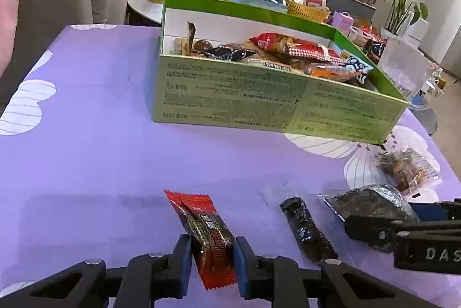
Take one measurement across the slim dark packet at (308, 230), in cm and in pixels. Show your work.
Physical size ≈ 1.8 cm
Edges: (295, 239), (316, 226)
Size in pixels = sqrt((316 - 295)^2 + (239 - 226)^2) = 25 px
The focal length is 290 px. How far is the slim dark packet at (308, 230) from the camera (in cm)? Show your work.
Depth = focal length * physical size / size in pixels = 290 * 1.8 / 25 = 20.9 cm
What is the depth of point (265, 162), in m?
0.255
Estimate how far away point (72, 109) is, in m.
0.253
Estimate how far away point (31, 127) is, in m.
0.228
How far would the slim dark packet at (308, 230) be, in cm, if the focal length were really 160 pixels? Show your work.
Depth = focal length * physical size / size in pixels = 160 * 1.8 / 25 = 11.5 cm
